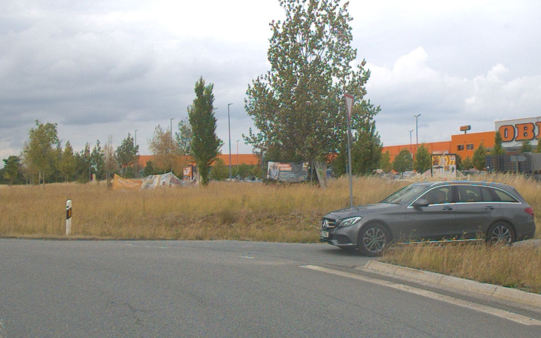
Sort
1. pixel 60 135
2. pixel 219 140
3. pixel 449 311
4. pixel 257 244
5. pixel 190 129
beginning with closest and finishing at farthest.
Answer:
1. pixel 449 311
2. pixel 257 244
3. pixel 219 140
4. pixel 190 129
5. pixel 60 135

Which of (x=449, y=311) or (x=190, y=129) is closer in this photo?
(x=449, y=311)

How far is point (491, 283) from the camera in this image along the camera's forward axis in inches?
333

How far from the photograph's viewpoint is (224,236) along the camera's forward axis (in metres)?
17.0

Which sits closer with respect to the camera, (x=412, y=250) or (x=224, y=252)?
(x=412, y=250)

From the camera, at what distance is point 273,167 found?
3474 centimetres

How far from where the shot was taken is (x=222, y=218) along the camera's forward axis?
2094 centimetres

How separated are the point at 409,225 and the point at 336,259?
1.77 meters

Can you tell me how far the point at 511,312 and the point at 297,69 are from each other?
92.0 ft

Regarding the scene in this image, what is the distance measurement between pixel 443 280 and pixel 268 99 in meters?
24.1

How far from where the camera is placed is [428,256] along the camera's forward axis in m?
10.3

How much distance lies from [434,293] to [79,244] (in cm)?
1061

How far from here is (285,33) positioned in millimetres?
33061

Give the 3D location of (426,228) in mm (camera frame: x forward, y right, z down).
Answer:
(13203, 3138, 1140)

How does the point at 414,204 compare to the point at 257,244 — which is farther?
the point at 257,244

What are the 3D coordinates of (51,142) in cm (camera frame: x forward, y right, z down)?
(5439, -1749, -206)

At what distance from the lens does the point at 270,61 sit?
1347 inches

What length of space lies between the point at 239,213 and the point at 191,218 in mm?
1519

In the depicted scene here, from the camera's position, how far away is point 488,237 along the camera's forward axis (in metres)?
11.6

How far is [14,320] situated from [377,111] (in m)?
28.8

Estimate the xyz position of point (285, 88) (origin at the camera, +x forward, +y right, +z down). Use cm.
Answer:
(3260, 72, -377)

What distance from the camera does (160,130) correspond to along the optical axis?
225ft

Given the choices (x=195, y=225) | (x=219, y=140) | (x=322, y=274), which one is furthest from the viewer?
(x=219, y=140)
